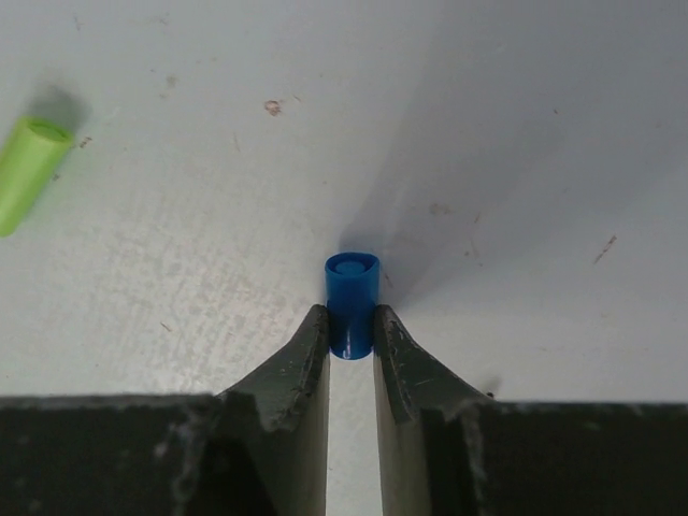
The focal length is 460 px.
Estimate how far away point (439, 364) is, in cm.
9.5
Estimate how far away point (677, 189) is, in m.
0.127
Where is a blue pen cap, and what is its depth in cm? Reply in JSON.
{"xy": [350, 296], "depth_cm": 13.5}
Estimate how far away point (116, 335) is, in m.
0.165
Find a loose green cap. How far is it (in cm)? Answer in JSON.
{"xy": [16, 175], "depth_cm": 12.8}
